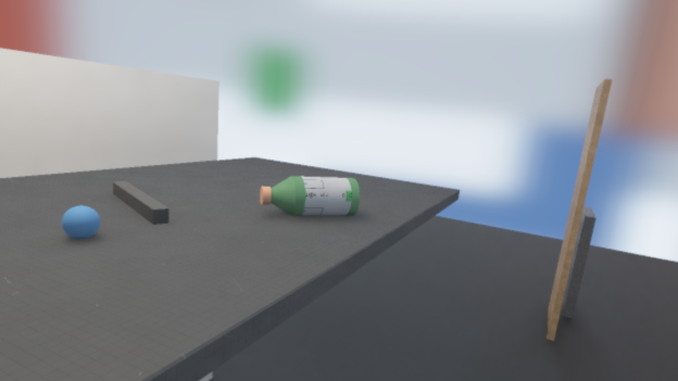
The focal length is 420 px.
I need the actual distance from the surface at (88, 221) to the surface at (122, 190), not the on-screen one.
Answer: 21.7cm
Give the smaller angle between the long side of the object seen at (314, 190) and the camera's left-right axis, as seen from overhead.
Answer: 20°
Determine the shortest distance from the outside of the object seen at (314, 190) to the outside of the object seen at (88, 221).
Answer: 23.3cm
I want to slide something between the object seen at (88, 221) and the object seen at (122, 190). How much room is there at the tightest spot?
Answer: 7.4cm
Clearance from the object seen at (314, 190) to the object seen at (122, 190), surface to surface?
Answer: 14.3cm
